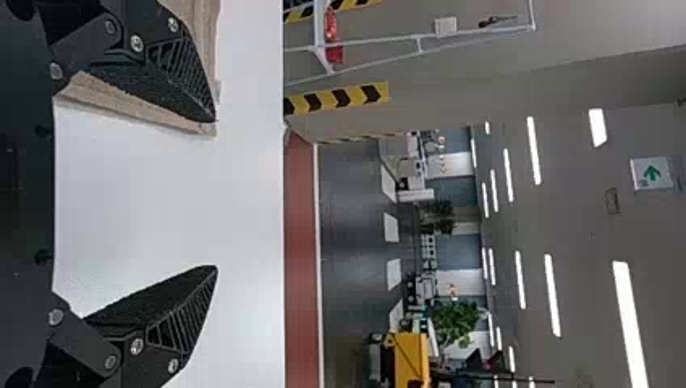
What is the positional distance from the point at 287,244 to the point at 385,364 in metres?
2.892

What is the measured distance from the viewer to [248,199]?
459 millimetres

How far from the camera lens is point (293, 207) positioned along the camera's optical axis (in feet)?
8.568

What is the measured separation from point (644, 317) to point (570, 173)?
1.989 meters

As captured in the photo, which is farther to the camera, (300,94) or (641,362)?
(641,362)

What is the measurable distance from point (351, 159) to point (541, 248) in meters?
3.876

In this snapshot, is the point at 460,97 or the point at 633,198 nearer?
the point at 460,97

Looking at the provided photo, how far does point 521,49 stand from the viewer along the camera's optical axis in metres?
1.924

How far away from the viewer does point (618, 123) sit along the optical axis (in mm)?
3201

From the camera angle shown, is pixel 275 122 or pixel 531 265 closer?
pixel 275 122

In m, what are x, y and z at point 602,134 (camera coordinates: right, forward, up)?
(2.539, 3.475, 0.576)

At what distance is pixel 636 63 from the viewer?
6.148ft

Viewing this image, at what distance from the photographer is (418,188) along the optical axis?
9.254 m

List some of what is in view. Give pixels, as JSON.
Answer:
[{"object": "towel", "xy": [136, 104]}]

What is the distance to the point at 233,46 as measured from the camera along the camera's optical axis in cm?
46.0

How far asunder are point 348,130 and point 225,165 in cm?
235.4

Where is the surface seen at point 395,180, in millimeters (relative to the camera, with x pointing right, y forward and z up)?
(1194, 8891, 312)

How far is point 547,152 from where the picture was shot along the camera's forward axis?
5352mm
